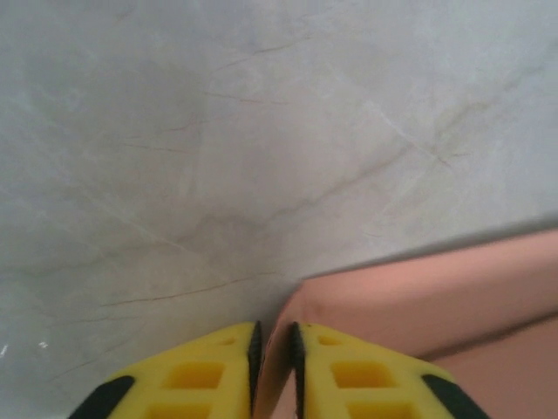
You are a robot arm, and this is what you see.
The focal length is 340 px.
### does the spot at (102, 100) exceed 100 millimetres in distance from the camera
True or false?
false

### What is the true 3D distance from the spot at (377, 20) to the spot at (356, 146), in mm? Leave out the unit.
31

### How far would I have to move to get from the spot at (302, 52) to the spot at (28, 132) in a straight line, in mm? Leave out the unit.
60

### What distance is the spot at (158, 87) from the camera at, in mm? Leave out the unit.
71

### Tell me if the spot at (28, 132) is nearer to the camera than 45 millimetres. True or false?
false

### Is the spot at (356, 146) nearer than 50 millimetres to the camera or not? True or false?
false

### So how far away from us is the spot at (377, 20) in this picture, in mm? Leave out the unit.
85

